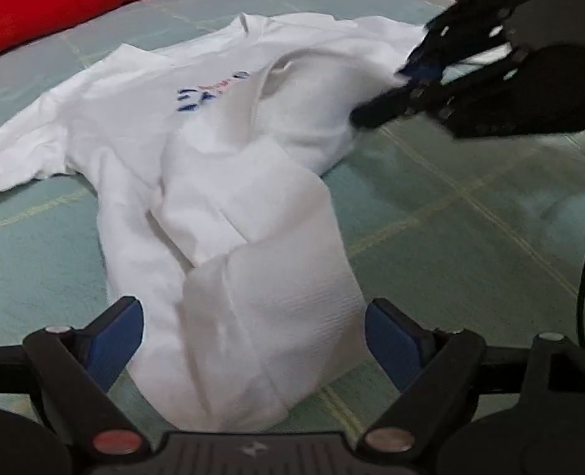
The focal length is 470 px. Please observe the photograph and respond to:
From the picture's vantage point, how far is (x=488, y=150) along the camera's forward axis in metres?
0.337

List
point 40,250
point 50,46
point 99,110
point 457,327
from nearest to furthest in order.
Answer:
point 457,327 < point 40,250 < point 99,110 < point 50,46

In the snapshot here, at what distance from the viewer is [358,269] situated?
0.825 ft

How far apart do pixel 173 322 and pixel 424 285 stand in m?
0.131

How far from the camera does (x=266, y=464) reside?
0.195 feet

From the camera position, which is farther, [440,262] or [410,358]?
[440,262]

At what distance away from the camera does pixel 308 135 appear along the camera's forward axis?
0.276 m

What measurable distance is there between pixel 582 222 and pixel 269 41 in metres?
0.376

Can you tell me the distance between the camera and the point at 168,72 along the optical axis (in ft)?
1.422

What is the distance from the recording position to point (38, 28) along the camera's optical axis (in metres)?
0.582

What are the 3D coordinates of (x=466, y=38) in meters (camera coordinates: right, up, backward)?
(0.110, 0.121, -0.256)

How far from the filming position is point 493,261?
0.839 ft

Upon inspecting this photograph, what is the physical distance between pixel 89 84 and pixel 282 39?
0.721 ft

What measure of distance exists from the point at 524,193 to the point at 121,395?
28.4 centimetres

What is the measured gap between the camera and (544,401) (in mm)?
69

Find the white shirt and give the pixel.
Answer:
[198,124]

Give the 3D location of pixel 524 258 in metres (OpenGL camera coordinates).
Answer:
(0.141, -0.015, -0.258)

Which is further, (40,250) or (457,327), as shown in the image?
(40,250)
